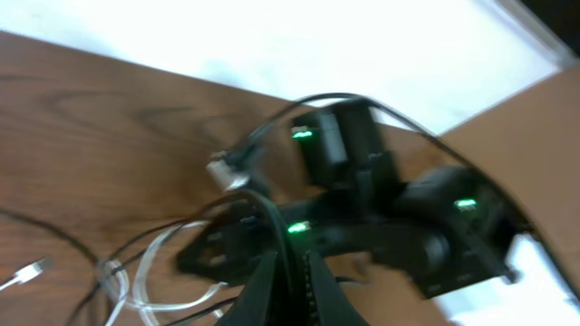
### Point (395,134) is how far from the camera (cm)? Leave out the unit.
85.7

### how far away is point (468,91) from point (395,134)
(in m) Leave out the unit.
0.211

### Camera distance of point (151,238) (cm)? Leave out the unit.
40.0

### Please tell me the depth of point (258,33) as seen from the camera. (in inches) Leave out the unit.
18.7

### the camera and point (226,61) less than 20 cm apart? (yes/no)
no

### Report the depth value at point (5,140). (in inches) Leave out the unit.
14.0

